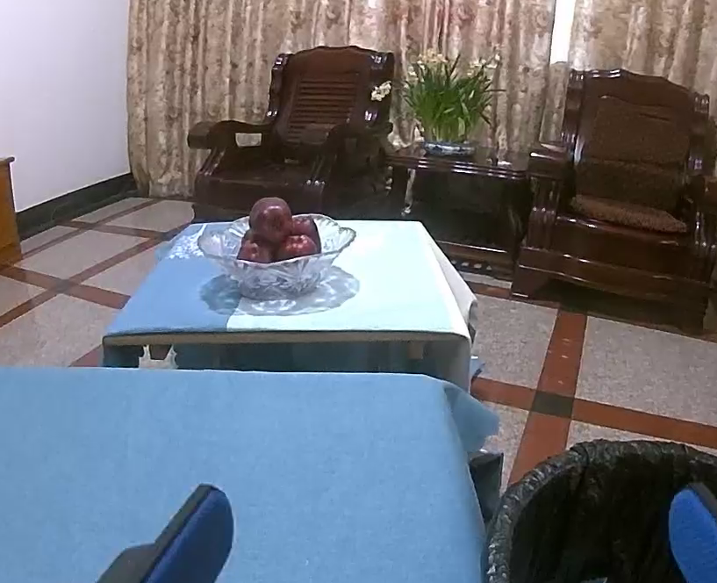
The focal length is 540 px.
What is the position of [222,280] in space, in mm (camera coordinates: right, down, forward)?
(-250, -23, 970)

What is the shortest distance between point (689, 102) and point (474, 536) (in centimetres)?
246.2

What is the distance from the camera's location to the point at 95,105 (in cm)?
347.5

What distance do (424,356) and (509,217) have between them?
157.0cm

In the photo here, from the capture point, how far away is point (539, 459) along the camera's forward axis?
122.3 centimetres

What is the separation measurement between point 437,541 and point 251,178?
2298 millimetres

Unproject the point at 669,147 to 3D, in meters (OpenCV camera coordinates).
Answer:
(1.398, -0.704, 2.135)

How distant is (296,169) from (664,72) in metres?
1.896

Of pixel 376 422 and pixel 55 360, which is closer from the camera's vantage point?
pixel 376 422

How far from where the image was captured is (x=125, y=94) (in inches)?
147.01

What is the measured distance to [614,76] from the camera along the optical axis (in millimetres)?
2251

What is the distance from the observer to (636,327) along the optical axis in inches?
73.42

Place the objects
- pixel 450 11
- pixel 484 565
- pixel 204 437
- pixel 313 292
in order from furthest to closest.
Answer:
pixel 450 11 > pixel 313 292 > pixel 204 437 > pixel 484 565

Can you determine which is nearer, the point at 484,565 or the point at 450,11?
the point at 484,565

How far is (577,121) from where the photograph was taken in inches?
92.10

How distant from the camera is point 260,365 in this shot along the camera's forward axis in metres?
0.807

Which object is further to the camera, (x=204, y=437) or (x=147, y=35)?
(x=147, y=35)

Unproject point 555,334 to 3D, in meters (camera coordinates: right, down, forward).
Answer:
(0.695, 0.146, 1.822)

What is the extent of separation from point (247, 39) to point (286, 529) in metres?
3.337

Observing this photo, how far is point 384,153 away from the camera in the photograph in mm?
2647

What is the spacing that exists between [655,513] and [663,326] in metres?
1.664

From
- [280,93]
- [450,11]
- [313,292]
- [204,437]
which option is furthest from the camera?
[280,93]

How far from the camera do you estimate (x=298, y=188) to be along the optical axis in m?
2.385
